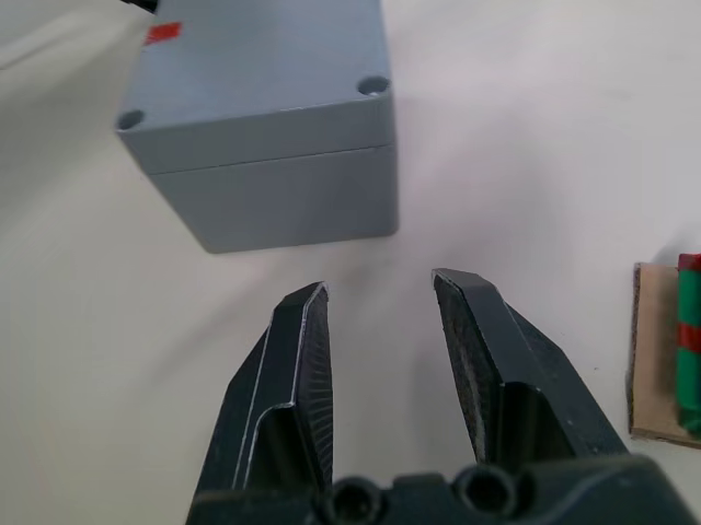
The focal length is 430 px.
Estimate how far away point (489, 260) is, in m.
0.13
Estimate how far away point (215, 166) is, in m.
0.12
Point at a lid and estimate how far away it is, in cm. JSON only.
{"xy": [257, 66], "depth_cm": 11.2}
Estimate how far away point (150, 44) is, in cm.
12.4
